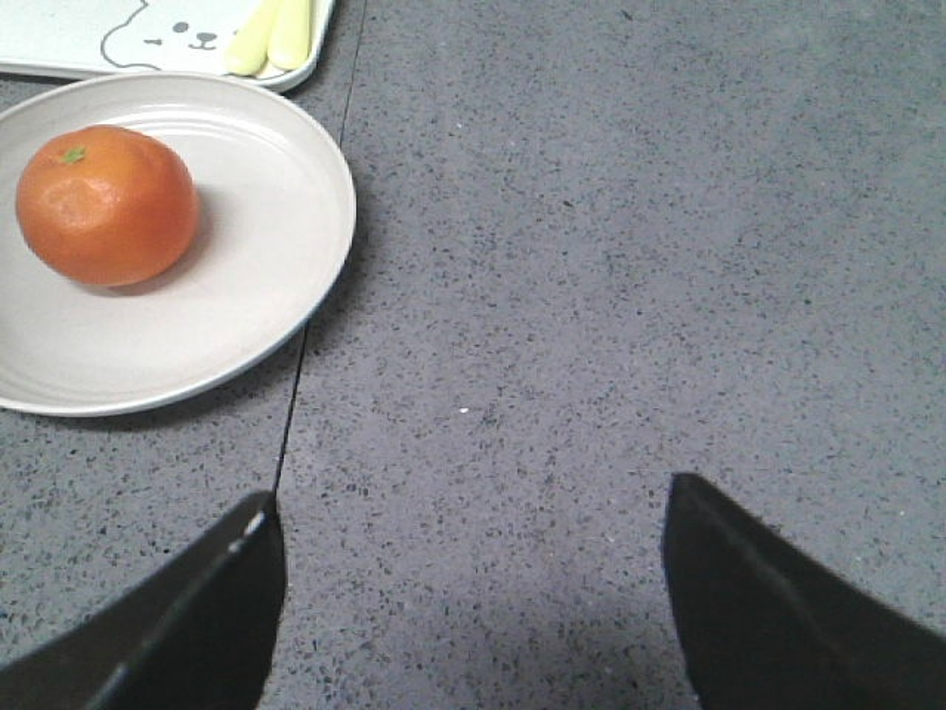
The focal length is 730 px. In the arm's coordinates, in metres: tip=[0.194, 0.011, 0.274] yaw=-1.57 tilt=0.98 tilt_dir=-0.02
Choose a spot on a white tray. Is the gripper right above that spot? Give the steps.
White tray: pixel (50, 37)
Spot straight below the gripper: (480, 708)
Gap right in the image ≈ -0.243 m
Gap up in the image ≈ 0.353 m
Image right, in the arm's axes = (cos(yaw), sin(yaw)) = (cos(-1.57), sin(-1.57)) = (0.001, -1.000)
Image up, in the arm's axes = (-sin(yaw), cos(yaw)) = (1.000, 0.001)
Move = gap right × image right + gap up × image up = -0.243 × (0.001, -1.000) + 0.353 × (1.000, 0.001) = (0.353, 0.243) m
Target = tip + move = (0.194, 0.011) + (0.353, 0.243) = (0.547, 0.254) m
Length of the move = √(0.353² + 0.243²) = 0.429 m
Lined up (within 0.02 m)? 0.429 ≥ 0.02, so no
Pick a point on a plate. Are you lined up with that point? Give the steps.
Plate: pixel (86, 351)
Spot straight below the gripper: (480, 708)
Gap right in the image ≈ -0.165 m
Gap up in the image ≈ 0.138 m
Image right, in the arm's axes = (cos(yaw), sin(yaw)) = (cos(-1.57), sin(-1.57)) = (0.001, -1.000)
Image up, in the arm's axes = (-sin(yaw), cos(yaw)) = (1.000, 0.001)
Move = gap right × image right + gap up × image up = -0.165 × (0.001, -1.000) + 0.138 × (1.000, 0.001) = (0.138, 0.165) m
Target = tip + move = (0.194, 0.011) + (0.138, 0.165) = (0.332, 0.176) m
Length of the move = √(0.138² + 0.165²) = 0.215 m
Lined up (within 0.02 m)? 0.215 ≥ 0.02, so no
